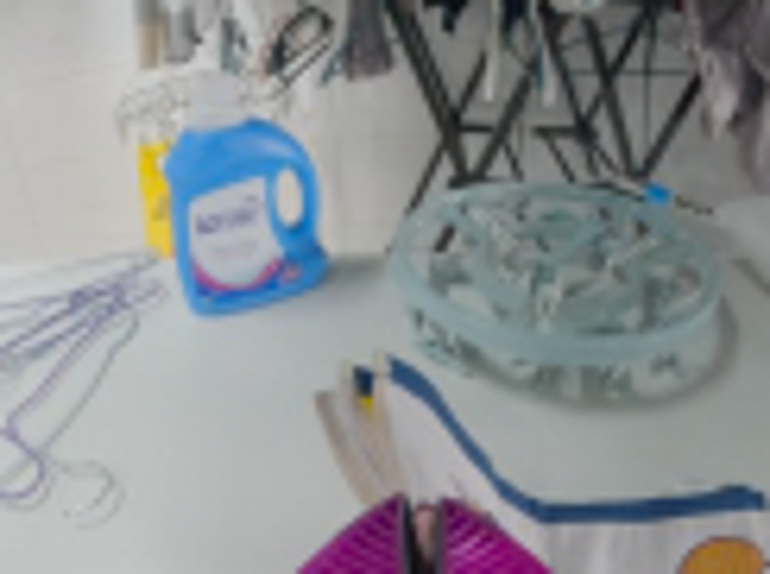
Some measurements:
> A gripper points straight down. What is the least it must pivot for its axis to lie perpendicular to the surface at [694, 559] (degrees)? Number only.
0
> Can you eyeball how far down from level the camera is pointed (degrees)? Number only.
32
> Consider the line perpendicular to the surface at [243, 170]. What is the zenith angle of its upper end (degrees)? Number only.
84
